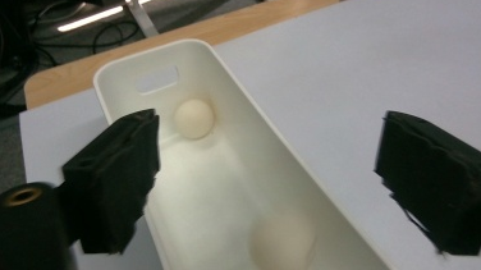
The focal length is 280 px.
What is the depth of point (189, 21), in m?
1.585
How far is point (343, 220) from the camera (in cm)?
15.2
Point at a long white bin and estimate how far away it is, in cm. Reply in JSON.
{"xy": [236, 196], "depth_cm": 25.5}
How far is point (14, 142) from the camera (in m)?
1.087
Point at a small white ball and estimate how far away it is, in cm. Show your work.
Position in the image: (195, 115)
Opposite edges: (174, 119), (214, 119)
Apparent size = 214 - 174 = 40 px
True size ≈ 4.0 cm
Depth = focal length * true size / apparent size = 280 * 4.0 / 40 = 28.0 cm
